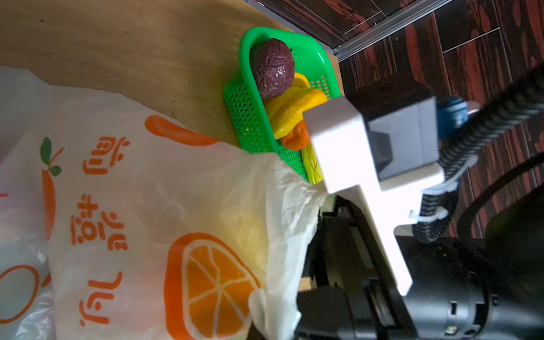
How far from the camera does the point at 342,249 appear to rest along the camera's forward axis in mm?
134

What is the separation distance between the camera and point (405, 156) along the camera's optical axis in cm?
9.2

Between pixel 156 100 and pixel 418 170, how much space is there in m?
0.326

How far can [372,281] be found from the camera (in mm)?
119

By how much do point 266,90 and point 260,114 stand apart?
0.146 ft

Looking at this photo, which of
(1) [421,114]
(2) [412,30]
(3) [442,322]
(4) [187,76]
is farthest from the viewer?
(2) [412,30]

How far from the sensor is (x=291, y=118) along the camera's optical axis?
378 millimetres

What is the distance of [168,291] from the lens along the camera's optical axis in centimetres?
10.4

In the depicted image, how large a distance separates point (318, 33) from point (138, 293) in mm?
764

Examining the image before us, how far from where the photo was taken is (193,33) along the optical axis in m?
0.395

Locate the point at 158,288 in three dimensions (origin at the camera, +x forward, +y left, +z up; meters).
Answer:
(0.106, 0.050, -0.049)

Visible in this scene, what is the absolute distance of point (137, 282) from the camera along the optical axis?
0.366 feet

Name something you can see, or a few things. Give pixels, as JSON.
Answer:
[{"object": "plastic bag", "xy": [136, 221]}]

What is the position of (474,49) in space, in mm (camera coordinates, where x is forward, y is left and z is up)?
(608, -490, 274)

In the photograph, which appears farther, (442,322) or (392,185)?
(442,322)

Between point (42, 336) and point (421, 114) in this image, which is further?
point (42, 336)

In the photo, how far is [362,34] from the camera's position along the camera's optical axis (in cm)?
76.0

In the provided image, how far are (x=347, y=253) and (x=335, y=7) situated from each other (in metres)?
0.657
